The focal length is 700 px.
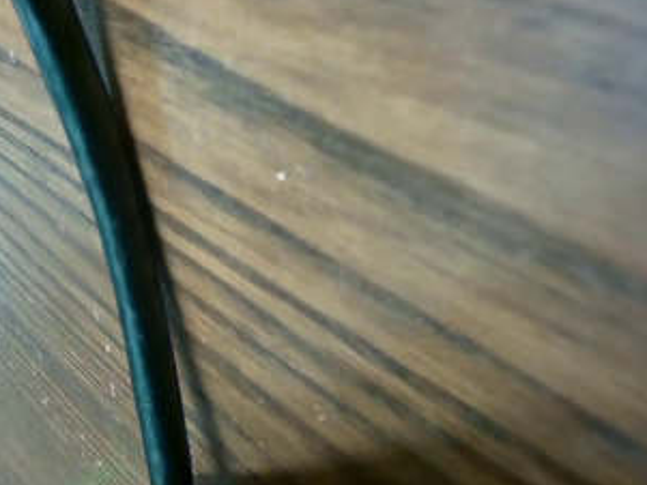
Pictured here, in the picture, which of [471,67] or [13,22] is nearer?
[471,67]

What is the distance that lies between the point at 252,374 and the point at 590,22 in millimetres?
44

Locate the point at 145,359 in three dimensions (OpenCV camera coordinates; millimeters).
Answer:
(-19, 12, 72)

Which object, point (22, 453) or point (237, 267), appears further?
point (22, 453)

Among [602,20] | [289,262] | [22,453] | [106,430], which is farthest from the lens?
[22,453]

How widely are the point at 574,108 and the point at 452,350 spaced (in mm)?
18

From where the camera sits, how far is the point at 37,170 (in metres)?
0.08

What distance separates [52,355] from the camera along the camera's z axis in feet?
0.38

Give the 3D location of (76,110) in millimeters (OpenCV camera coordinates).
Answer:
(-22, -12, 60)

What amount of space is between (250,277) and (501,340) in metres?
0.02

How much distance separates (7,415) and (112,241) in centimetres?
13.8

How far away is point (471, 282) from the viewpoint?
42 mm

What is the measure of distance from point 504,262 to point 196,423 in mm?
52

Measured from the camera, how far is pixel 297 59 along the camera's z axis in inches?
1.72

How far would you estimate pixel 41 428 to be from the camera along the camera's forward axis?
0.495ft

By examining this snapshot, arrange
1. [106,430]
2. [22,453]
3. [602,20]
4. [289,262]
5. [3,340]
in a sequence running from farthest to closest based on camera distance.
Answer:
[22,453], [3,340], [106,430], [289,262], [602,20]

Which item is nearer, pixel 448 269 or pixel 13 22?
pixel 448 269

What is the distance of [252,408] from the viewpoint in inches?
2.70

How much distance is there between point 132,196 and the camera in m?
0.07

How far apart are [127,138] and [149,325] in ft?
0.07

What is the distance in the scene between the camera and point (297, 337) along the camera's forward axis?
57 mm

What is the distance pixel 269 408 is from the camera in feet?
0.22

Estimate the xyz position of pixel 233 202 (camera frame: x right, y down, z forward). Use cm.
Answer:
(-0.7, -0.3, 5.5)
